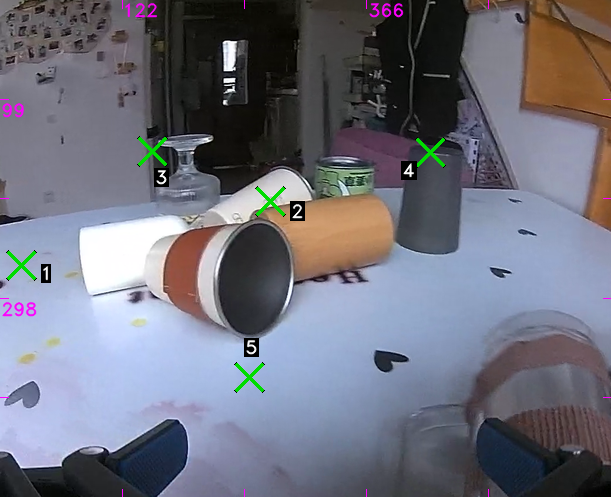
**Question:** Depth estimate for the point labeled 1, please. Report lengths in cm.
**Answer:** approx. 45.0 centimeters

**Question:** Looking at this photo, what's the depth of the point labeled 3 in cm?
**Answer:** approx. 285.6 centimeters

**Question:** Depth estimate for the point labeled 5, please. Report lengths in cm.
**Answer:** approx. 26.7 centimeters

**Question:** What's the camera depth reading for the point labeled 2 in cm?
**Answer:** approx. 44.8 centimeters

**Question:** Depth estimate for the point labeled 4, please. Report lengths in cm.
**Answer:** approx. 45.2 centimeters

